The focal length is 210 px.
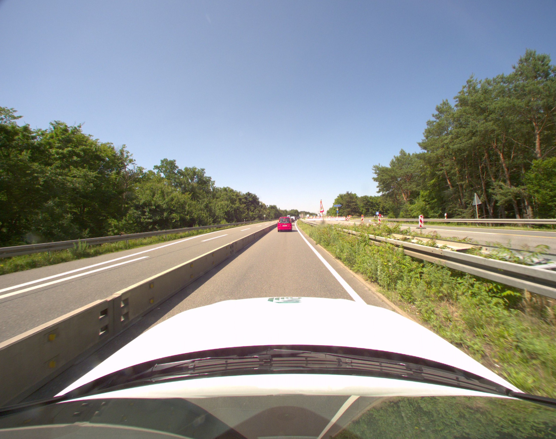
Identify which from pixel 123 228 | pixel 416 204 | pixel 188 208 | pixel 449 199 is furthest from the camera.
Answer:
pixel 416 204

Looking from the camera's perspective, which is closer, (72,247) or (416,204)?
(72,247)

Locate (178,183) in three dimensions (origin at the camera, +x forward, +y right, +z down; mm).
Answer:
(47476, -23700, -7882)

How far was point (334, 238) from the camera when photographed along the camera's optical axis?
29.7 feet

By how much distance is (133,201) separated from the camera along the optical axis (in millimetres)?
24030

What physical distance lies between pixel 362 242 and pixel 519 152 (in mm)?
25519

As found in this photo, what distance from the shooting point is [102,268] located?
671 centimetres

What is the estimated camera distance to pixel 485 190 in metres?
23.6

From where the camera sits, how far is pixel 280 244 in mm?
11811

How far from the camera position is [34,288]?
479 cm

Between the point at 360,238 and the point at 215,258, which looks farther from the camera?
the point at 360,238

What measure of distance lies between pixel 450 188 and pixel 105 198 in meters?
44.7

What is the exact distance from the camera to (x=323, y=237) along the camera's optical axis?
1039 centimetres

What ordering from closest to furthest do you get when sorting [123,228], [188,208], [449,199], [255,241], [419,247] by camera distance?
[419,247] < [255,241] < [123,228] < [188,208] < [449,199]

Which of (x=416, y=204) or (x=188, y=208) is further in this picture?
(x=416, y=204)

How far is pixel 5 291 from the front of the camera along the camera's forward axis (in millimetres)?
4573

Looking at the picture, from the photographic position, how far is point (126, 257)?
852cm

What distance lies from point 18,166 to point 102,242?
11.7m

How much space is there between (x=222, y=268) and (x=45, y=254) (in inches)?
277

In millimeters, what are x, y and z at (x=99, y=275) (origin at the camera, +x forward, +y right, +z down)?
(5752, -5040, 1551)

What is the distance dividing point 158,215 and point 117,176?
56.2 ft

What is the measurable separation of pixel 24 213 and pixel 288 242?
1856 centimetres

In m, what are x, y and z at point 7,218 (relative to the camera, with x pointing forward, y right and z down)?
(14.24, -18.79, -0.02)
